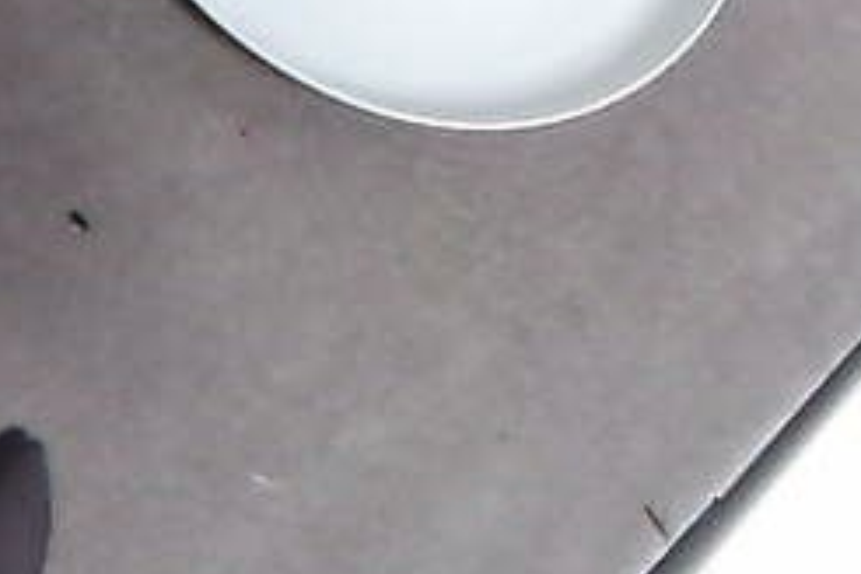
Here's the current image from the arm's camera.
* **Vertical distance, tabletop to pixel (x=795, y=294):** 0.0 cm.
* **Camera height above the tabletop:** 37.1 cm.
